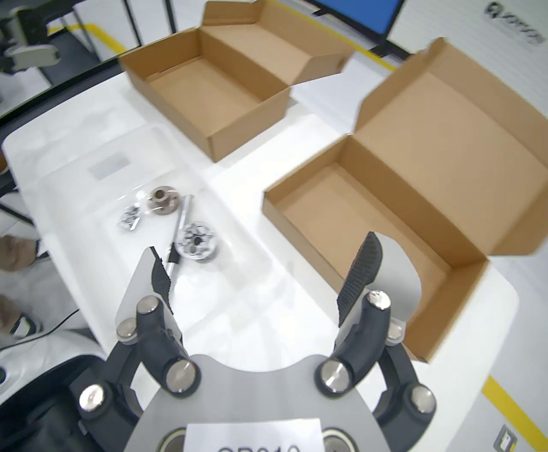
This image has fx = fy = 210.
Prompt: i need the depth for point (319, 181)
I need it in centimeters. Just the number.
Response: 39.9

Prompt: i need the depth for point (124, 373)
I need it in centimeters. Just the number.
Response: 7.2

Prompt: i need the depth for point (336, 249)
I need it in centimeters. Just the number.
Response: 35.2

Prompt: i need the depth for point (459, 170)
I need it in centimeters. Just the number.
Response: 32.2

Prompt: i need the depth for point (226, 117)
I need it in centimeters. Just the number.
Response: 44.6

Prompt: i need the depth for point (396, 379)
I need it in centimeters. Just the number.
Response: 7.0

